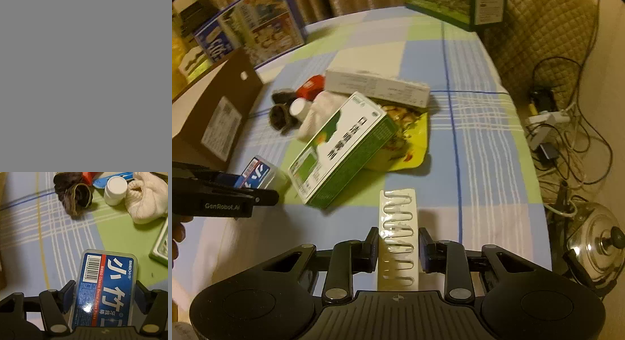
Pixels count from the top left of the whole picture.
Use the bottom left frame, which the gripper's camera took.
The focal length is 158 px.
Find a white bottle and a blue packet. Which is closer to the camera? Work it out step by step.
White bottle: at (115, 190), depth ≈ 17.5 cm
Blue packet: at (101, 183), depth ≈ 22.7 cm
Depths: 17.5 < 22.7
Answer: white bottle
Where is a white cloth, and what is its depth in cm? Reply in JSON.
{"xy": [149, 198], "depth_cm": 16.7}
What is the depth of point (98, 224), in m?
0.206
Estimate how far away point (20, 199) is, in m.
0.221
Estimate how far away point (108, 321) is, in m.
0.123
